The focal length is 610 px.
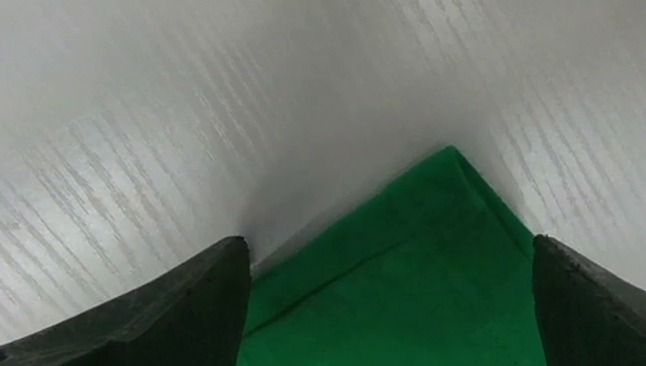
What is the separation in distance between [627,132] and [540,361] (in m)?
0.067

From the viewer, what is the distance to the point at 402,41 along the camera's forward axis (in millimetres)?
139

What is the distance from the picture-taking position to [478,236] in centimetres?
15.3

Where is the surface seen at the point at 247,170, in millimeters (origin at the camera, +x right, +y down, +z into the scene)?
(-18, -3, 149)

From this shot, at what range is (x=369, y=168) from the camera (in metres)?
0.149

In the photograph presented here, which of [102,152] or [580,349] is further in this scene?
[102,152]

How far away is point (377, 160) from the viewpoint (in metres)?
0.148

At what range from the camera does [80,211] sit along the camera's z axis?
0.153 meters

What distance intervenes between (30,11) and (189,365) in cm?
8.5

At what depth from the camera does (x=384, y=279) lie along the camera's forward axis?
0.517ft

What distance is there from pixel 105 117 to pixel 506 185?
97 millimetres

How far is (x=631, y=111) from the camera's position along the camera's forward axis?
0.470ft

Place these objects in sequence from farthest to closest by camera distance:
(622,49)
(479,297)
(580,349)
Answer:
(479,297) > (622,49) > (580,349)

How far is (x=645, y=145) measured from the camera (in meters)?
0.146

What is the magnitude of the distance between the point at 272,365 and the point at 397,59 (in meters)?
0.086

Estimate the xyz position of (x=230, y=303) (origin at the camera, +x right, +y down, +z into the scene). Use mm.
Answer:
(-19, 26, 136)

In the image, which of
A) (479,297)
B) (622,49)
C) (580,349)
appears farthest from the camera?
(479,297)

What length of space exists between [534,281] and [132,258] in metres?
0.099

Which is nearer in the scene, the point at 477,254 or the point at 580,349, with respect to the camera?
the point at 580,349

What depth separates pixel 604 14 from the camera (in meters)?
0.136

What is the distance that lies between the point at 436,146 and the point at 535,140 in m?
0.025

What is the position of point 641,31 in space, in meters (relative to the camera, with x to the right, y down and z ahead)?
(0.077, -0.037, 0.137)
